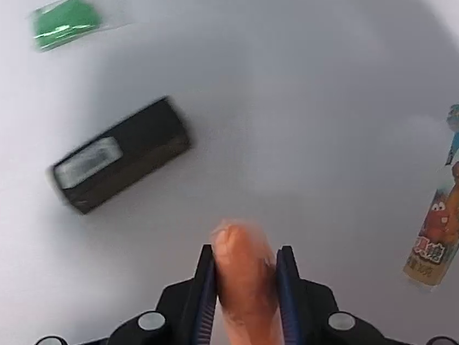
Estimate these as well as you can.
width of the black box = 3.5 cm
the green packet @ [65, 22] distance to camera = 22.3 cm
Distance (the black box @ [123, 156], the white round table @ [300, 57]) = 14.6 cm
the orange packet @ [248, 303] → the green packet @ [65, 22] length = 25.5 cm
